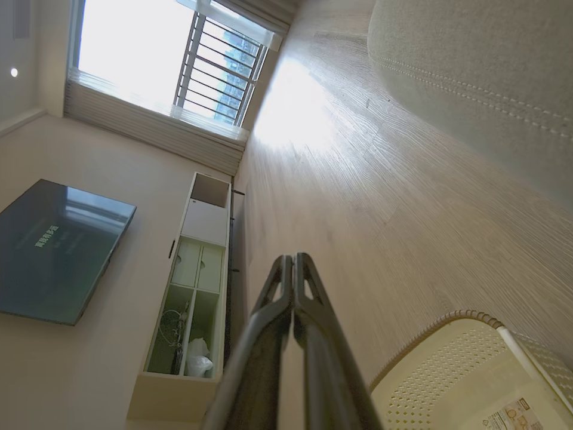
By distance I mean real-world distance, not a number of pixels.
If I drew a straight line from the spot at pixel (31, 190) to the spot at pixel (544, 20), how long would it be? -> 274 centimetres
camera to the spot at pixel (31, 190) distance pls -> 209 centimetres
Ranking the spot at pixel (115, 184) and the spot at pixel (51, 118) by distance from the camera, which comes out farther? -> the spot at pixel (51, 118)
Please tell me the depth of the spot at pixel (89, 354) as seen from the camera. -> 145 centimetres
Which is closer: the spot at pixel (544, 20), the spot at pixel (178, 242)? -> the spot at pixel (544, 20)
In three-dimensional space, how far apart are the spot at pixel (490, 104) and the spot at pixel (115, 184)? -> 296 centimetres
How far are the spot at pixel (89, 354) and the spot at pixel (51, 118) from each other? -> 286 centimetres
